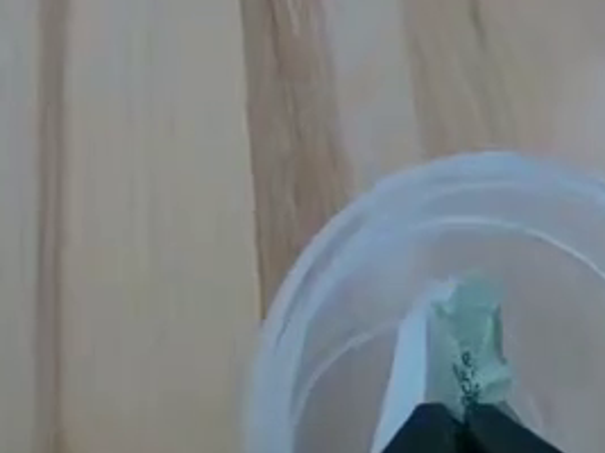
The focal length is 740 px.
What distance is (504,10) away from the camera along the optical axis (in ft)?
0.761

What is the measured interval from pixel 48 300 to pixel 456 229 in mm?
102

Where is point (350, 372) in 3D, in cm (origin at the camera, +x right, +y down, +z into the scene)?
(1.1, 3.5, 17.1)

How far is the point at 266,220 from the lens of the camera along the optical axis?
0.181m

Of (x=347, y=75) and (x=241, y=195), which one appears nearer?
(x=241, y=195)

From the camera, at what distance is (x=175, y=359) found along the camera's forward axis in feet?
0.530

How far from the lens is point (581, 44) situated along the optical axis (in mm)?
237

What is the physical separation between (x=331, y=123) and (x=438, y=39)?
48mm

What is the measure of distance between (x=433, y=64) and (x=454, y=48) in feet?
0.034

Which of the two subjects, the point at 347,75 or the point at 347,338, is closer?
the point at 347,338

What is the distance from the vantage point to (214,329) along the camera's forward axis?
0.167 metres

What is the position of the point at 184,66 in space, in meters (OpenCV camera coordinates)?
(-0.028, -0.039, 0.191)

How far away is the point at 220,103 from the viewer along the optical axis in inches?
7.47

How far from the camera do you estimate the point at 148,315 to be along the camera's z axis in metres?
0.164

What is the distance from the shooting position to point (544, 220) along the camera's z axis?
20.4 centimetres

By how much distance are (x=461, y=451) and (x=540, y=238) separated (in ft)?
0.406

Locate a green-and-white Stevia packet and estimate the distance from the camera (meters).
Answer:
(467, 359), 0.109 meters
